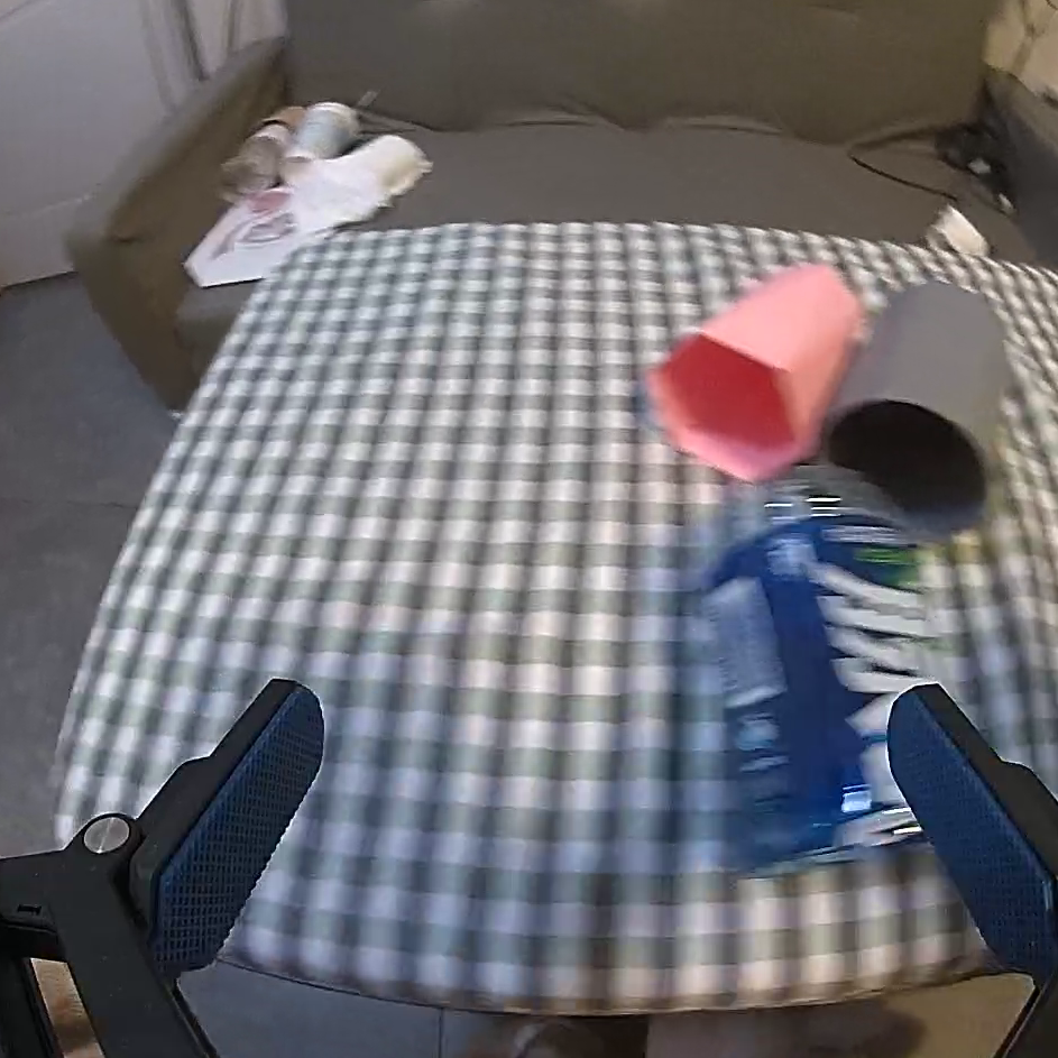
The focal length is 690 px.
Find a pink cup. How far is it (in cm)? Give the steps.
Position in the image: (744, 395)
Edges: (721, 312), (816, 443)
Span in pixels = √((816 − 721)² + (443 − 312)²) = 162 px
Actual span ≈ 6.1 cm
Distance = focal length × actual span ÷ span in pixels = 690 × 6.1 ÷ 162 = 26.0 cm
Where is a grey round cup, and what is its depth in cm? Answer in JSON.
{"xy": [919, 399], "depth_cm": 21.5}
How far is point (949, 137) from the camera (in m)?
0.96
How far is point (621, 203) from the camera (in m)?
0.81
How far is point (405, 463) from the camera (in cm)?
28.3
